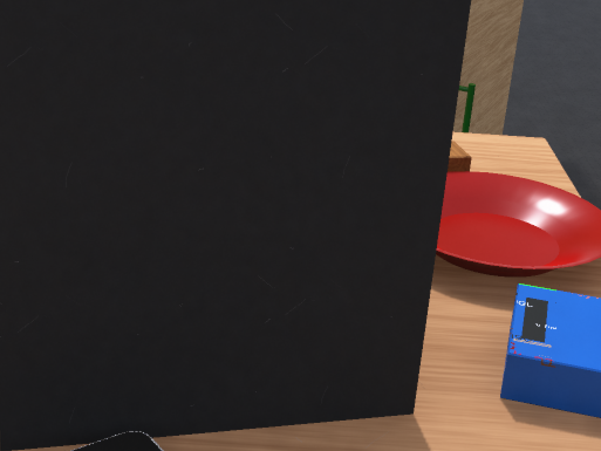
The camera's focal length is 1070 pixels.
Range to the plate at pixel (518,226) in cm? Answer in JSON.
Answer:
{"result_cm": 74.4}
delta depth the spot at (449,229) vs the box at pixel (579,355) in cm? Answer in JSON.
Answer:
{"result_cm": 18.4}
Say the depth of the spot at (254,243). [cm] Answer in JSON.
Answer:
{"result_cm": 47.3}
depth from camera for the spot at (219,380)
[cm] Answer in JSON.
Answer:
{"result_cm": 50.0}
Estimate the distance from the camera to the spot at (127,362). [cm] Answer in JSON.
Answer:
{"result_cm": 48.3}
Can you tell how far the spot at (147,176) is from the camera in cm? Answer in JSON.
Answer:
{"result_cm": 44.6}
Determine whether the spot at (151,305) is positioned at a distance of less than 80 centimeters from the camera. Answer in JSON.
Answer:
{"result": true}
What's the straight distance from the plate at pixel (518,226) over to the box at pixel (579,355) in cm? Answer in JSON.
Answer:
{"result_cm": 20.7}
